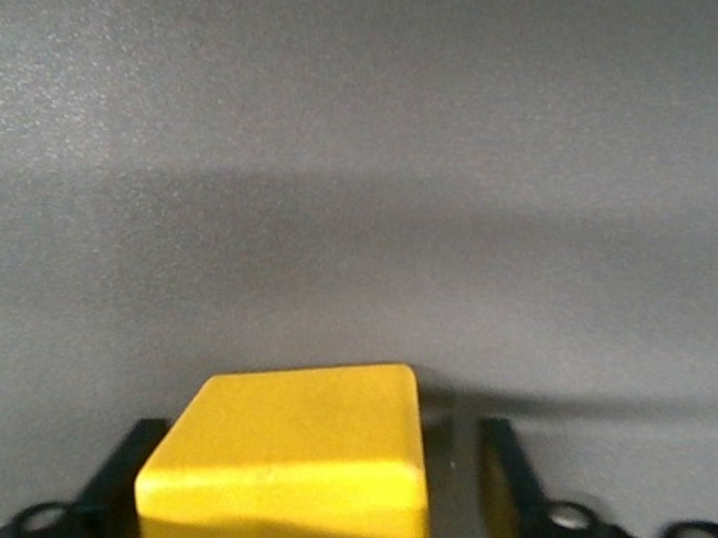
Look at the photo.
I want to know how far the spot at pixel x=349, y=469 is from the camera. Use millimetres.
107 mm.

The block at x=290, y=491 is how far from the camera (millimetres)?
106 mm.

Work out how far the spot at pixel x=364, y=134 is from the camera's viewpoint. Use millimetres.
145 mm.

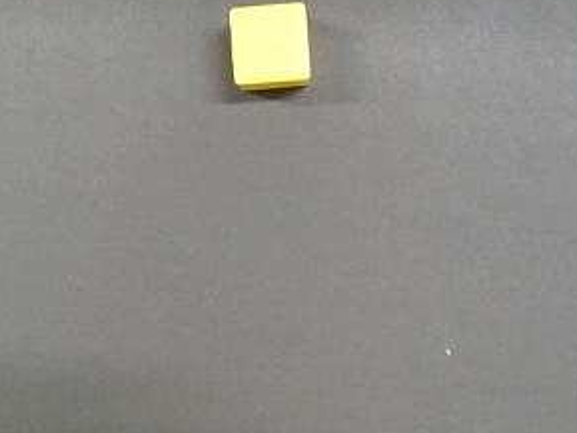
I want to know how far the block at x=272, y=48 is from the camera. Use millimetres.
507 mm.

The spot at pixel x=266, y=86 is how far from the camera (millimetres)?
529 mm.

Work out how far the spot at pixel x=336, y=88 is from the camera's viewpoint. Use millimetres.
558 mm.

